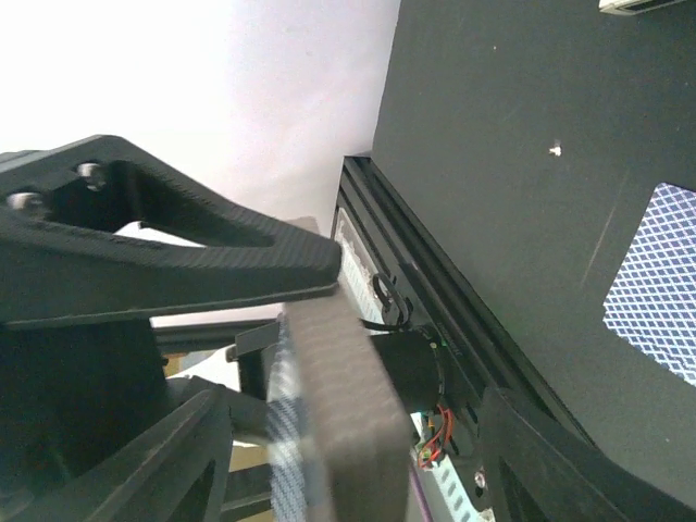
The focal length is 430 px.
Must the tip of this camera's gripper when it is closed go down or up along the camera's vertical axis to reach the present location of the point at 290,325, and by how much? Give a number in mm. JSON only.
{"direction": "up", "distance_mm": 21}

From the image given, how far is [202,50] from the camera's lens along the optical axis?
0.44 m

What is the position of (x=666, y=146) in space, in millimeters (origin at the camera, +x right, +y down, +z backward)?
(131, -47, -171)

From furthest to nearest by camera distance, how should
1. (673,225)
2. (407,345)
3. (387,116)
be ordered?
1. (387,116)
2. (407,345)
3. (673,225)

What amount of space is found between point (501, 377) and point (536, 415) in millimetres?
210

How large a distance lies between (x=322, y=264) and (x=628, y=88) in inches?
7.08

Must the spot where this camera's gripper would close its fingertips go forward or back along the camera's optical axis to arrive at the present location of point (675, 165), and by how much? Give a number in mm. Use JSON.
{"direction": "forward", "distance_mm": 72}

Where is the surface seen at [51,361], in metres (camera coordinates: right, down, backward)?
(-0.068, 0.023, -0.098)

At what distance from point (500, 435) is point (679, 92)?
0.17 meters

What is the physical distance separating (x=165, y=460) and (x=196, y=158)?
49.8cm

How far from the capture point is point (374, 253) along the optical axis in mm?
466

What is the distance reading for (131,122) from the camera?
0.47 metres

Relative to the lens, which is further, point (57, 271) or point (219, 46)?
point (219, 46)

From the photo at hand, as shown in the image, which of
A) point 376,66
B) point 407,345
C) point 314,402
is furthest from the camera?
point 376,66

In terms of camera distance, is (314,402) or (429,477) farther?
(429,477)

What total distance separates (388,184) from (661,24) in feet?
0.92

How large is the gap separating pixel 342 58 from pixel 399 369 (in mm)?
357

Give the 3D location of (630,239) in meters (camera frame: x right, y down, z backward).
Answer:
(0.128, -0.010, -0.188)

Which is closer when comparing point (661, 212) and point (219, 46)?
point (661, 212)

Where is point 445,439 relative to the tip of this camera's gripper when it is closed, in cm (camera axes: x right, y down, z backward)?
(7.3, 9.9, -22.0)

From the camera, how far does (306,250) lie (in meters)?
0.09

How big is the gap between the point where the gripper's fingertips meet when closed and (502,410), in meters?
0.03

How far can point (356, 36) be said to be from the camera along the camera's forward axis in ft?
1.54

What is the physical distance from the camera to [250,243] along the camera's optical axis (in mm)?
98

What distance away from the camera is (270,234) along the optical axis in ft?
0.31

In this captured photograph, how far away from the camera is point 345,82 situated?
0.50m

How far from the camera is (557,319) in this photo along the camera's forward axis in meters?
0.23
